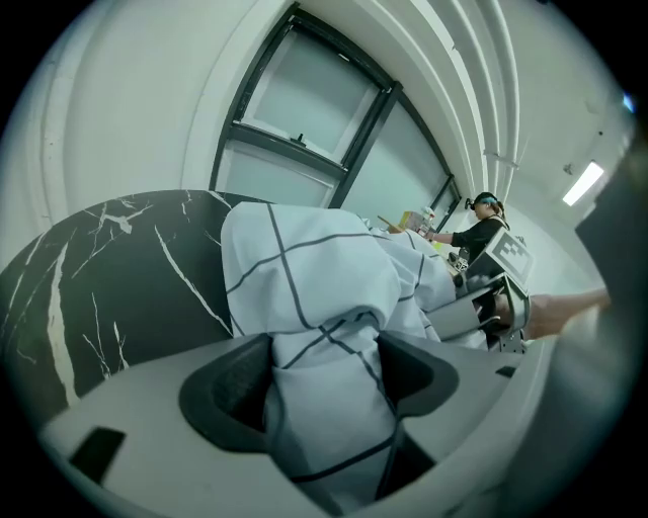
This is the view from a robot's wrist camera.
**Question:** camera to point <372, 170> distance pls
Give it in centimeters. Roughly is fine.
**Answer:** 121

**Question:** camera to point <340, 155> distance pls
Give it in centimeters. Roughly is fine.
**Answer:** 105

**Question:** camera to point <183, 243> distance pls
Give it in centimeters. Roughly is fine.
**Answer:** 16

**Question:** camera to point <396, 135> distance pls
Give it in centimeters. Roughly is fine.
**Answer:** 106

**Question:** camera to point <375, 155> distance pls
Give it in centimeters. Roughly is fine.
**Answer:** 112

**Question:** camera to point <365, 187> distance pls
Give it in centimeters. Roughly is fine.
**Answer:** 130

